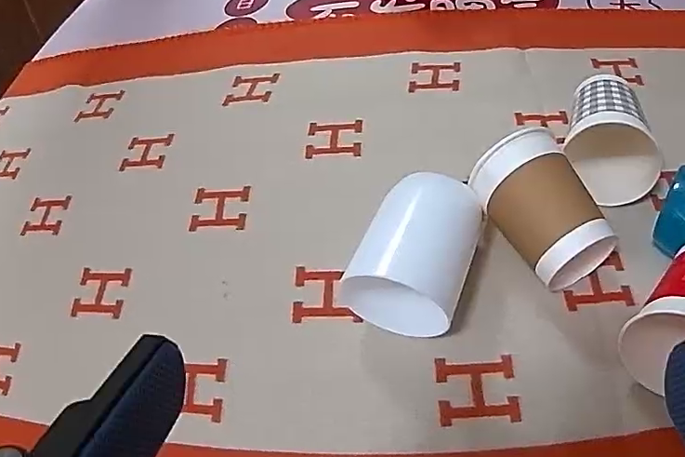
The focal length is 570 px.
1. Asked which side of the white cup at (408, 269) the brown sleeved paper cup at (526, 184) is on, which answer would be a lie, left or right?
left
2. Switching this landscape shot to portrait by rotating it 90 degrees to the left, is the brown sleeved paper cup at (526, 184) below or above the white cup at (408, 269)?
above
